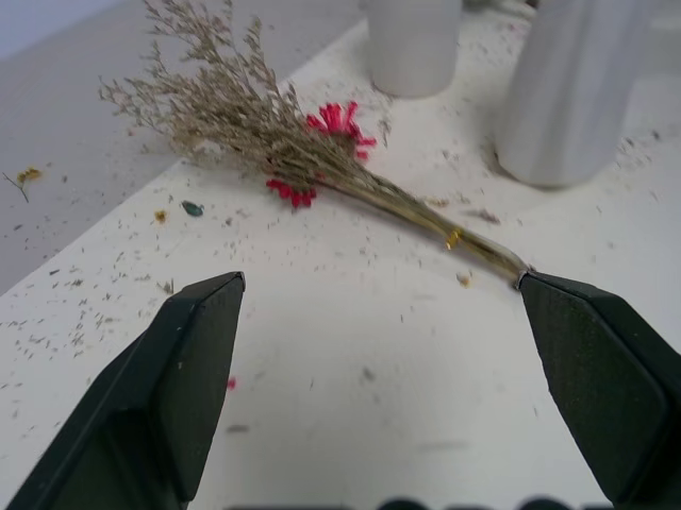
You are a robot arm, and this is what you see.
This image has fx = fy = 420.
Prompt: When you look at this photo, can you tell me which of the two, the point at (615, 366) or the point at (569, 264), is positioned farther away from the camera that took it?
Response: the point at (569, 264)

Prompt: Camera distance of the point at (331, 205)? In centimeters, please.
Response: 31 centimetres

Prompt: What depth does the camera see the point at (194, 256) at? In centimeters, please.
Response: 30 centimetres

